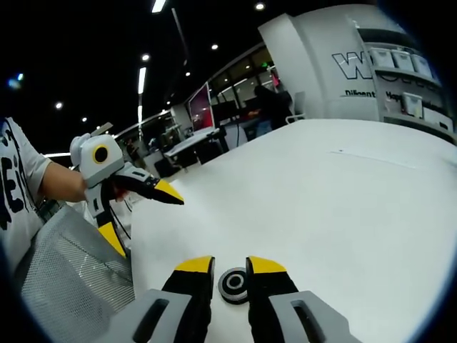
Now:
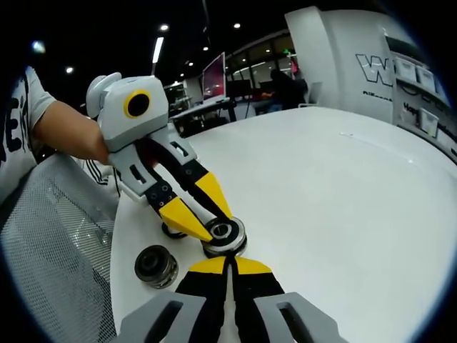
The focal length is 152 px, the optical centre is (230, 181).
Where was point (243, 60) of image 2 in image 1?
[225, 80]
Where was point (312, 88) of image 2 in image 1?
[296, 98]
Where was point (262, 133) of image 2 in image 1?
[256, 164]
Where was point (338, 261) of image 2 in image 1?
[334, 287]
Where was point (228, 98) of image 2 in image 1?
[217, 129]
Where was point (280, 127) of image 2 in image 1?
[272, 154]
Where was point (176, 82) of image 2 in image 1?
[163, 110]
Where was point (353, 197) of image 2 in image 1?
[346, 224]
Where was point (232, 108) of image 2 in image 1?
[222, 137]
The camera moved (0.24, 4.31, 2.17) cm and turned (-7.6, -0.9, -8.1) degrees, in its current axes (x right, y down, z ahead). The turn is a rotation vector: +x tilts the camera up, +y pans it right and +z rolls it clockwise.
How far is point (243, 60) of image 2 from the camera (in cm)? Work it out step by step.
Same point in image 1: (225, 80)
Lens distortion: too large to triangulate
Estimated depth ≈ 303.3 cm
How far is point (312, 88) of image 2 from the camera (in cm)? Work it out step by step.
Same point in image 1: (296, 98)
Lens distortion: too large to triangulate
Estimated depth ≈ 166.0 cm
